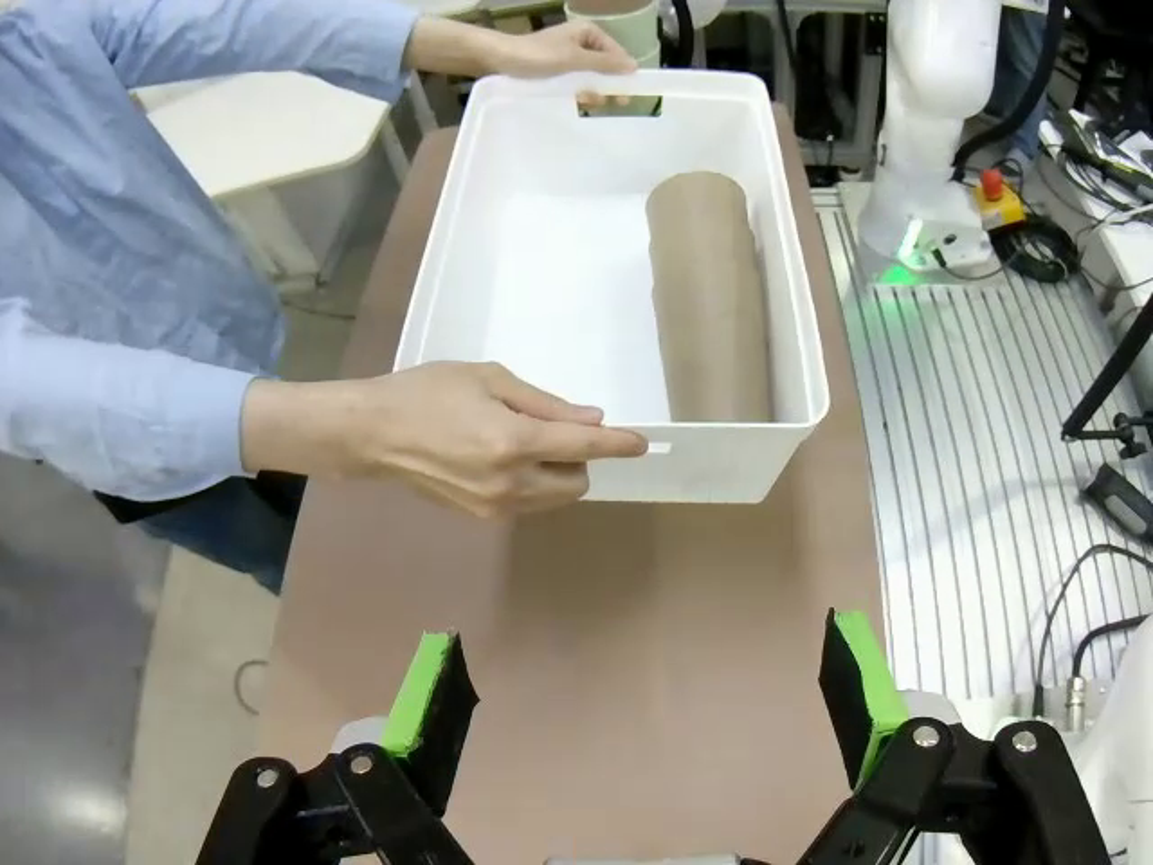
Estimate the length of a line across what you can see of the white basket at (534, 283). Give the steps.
Real span ≈ 26.4 cm
Edges: (417, 286), (808, 286)
Span in pixels = 808 - 417 = 391 px
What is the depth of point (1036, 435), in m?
0.727
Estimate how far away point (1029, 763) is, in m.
0.074
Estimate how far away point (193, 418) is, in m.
0.319
